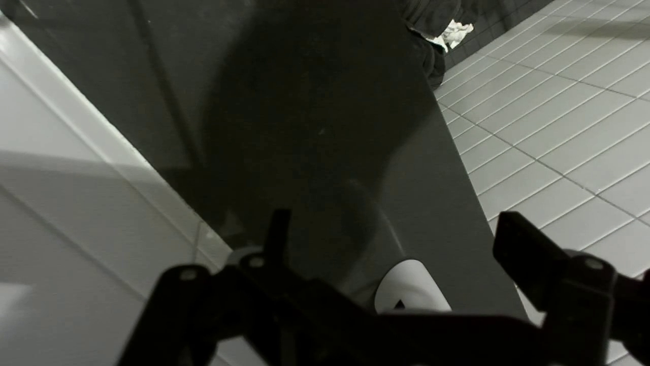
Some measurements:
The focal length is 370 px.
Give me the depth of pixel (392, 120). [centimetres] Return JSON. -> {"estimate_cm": 28.3}
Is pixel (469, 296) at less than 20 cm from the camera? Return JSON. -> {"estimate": false}
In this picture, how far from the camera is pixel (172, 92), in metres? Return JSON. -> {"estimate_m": 0.249}
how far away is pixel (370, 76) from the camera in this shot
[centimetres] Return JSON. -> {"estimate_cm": 26.4}
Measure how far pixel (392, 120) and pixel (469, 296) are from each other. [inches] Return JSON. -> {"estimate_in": 9.0}
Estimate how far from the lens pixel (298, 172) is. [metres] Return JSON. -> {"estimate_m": 0.292}
